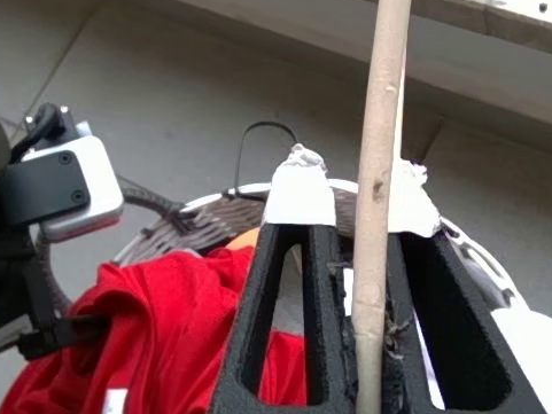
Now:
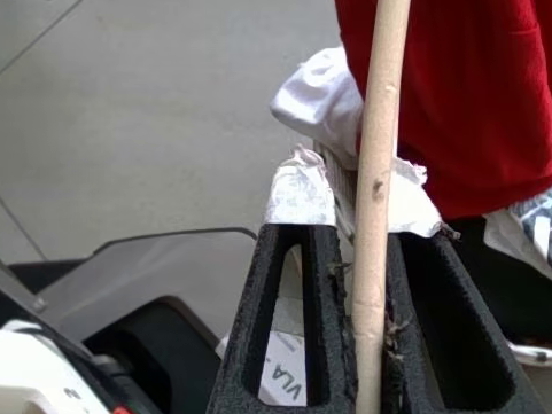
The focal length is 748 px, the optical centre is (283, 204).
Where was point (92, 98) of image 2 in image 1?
out of view
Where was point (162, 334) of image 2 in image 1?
out of view
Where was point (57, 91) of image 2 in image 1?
out of view
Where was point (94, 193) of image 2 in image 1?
out of view
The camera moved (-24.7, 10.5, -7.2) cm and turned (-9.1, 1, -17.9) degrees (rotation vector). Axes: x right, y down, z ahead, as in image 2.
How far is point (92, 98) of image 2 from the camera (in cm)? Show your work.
Match in image 1: out of view, so can't triangulate
Estimated depth: about 108.2 cm
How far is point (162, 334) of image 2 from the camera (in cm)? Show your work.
Match in image 1: out of view, so can't triangulate
Estimated depth: about 69.1 cm
